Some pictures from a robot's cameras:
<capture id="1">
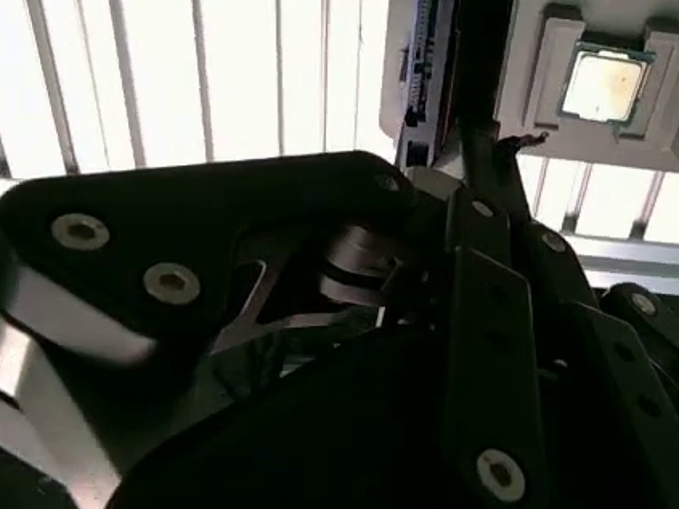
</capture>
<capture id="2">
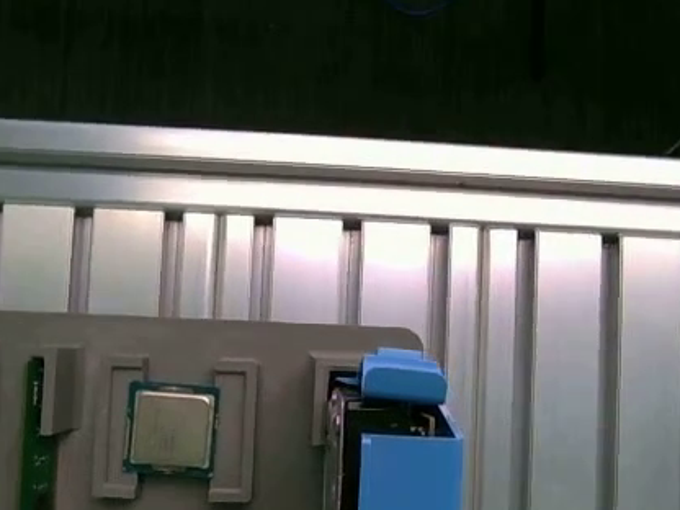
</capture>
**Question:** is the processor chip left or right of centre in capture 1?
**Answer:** right

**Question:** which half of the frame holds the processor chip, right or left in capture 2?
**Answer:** left

